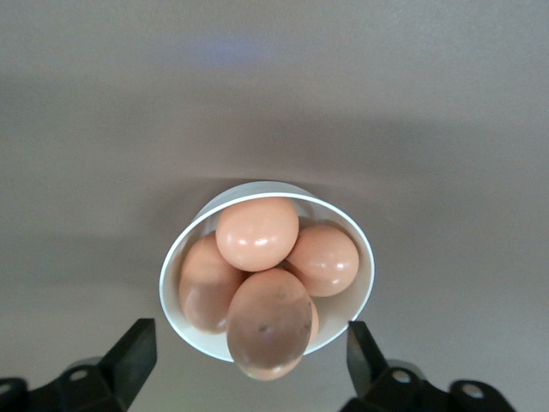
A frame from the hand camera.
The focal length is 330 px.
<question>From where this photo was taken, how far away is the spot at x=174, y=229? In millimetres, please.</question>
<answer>About 207 mm.</answer>
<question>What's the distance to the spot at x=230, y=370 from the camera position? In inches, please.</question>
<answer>Roughly 10.6 in from the viewpoint.</answer>
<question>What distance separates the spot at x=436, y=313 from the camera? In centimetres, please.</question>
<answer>27.3 cm or so.</answer>
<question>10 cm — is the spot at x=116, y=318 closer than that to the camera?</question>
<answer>No.</answer>
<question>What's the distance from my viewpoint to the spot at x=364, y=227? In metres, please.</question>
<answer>The spot at x=364, y=227 sits about 0.226 m away.</answer>
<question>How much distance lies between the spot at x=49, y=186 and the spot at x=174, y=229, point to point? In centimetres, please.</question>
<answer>7.2 cm</answer>
